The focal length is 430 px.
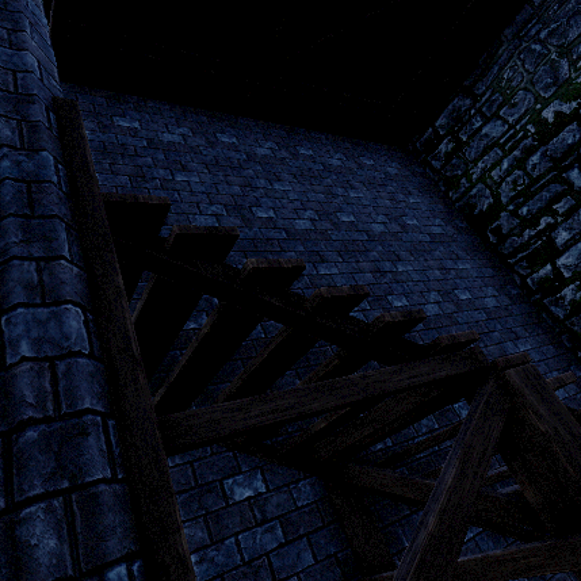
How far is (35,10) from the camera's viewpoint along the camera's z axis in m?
2.38

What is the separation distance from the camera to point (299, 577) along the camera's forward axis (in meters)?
3.26

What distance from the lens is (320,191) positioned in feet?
21.8

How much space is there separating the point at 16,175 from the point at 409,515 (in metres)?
4.06

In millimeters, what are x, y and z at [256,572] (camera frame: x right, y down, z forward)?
(-254, 1957, 3128)

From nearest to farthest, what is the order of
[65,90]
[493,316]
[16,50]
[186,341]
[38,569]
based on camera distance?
[38,569]
[16,50]
[186,341]
[65,90]
[493,316]

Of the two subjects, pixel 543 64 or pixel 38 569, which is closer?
pixel 38 569

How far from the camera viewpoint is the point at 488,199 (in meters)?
8.26

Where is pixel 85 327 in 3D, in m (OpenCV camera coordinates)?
(-0.68, 0.12, 1.37)

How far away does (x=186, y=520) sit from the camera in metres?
3.07

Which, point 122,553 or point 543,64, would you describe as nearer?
point 122,553

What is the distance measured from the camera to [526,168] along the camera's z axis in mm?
7727

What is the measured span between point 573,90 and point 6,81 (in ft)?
26.5

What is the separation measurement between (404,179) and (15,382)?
26.8 ft

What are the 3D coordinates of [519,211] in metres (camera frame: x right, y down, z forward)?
(3.90, -1.39, 7.87)

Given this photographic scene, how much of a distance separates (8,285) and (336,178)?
20.8 feet

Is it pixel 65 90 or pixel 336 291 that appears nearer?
pixel 336 291

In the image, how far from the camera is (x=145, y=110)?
567 centimetres

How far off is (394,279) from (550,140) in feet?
12.5

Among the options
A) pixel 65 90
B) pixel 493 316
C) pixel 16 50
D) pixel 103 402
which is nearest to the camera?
pixel 103 402

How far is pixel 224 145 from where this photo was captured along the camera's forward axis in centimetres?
610

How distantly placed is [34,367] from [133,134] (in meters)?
4.79

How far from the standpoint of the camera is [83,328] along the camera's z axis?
4.43ft
